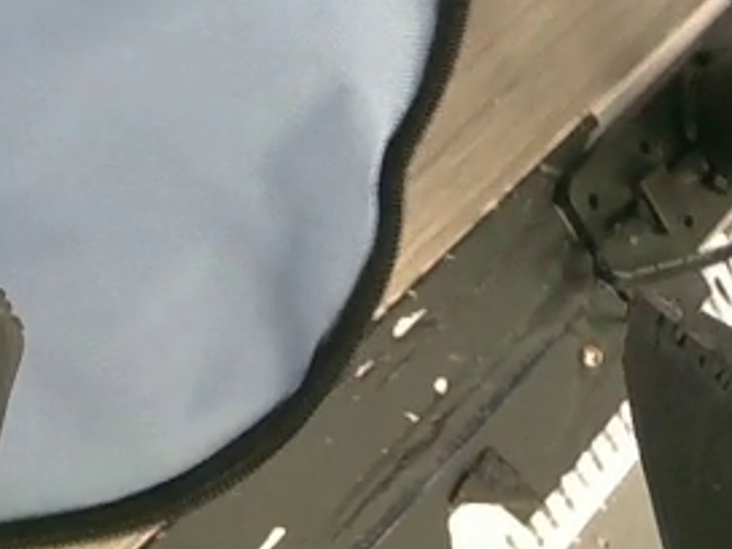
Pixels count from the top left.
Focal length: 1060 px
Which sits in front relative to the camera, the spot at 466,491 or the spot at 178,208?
The spot at 178,208

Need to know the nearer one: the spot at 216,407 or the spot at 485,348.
The spot at 216,407

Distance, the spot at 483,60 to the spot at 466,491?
Approx. 170 mm

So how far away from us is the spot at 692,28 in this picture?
Approx. 488 mm

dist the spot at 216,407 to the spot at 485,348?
Approx. 209 mm

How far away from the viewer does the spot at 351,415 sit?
Approx. 389 mm

